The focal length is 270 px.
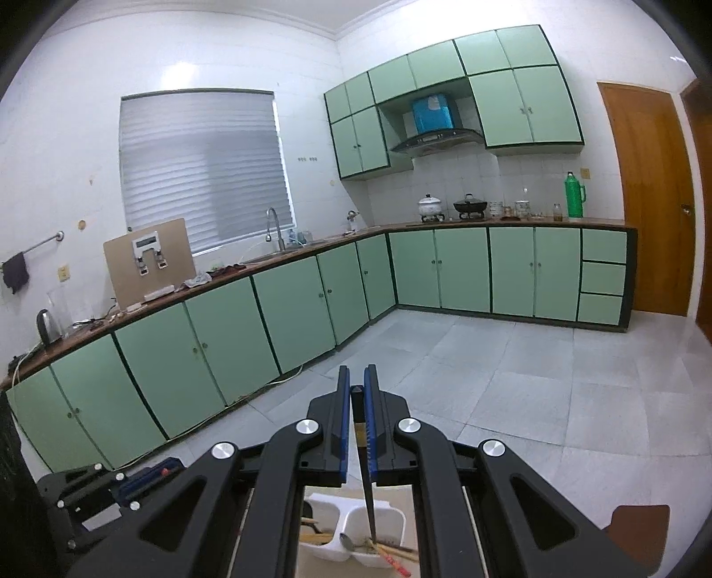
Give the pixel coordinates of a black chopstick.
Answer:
(368,494)

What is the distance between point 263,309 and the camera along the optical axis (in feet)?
5.165

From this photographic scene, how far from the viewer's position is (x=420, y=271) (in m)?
2.349

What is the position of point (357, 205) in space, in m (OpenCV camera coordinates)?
(0.009, -1.079, 2.886)

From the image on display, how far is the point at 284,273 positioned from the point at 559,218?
1.916 meters

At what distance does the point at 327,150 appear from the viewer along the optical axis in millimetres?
2504

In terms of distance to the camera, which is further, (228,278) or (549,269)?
(549,269)

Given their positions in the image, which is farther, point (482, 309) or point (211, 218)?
point (482, 309)

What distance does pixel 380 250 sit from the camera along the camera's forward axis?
2393mm

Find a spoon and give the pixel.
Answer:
(347,540)

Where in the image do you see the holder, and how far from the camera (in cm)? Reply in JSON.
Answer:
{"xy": [383, 511], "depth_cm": 26.6}

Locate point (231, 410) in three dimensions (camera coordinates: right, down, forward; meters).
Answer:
(-0.773, 0.665, 1.478)

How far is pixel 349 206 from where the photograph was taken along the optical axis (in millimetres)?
2798

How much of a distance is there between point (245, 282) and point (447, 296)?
1.622 meters

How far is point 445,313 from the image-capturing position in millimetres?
2335

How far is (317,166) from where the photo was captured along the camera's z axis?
96.02 inches

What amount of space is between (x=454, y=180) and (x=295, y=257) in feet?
5.614

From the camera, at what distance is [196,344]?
1.274m

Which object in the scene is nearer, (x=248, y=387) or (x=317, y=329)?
(x=248, y=387)

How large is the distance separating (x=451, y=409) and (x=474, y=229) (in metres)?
1.337
